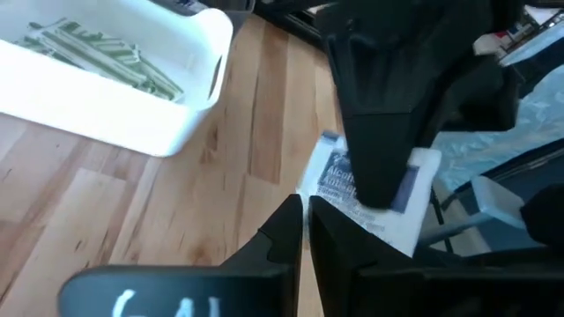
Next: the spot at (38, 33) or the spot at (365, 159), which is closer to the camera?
The spot at (365, 159).

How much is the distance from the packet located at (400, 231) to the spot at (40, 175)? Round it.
24 centimetres.

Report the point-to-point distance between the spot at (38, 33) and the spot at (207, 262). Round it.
25 centimetres.

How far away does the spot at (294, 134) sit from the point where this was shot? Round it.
36 centimetres.

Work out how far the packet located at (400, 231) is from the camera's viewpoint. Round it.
10 centimetres.

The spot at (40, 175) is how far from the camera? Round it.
20 centimetres.

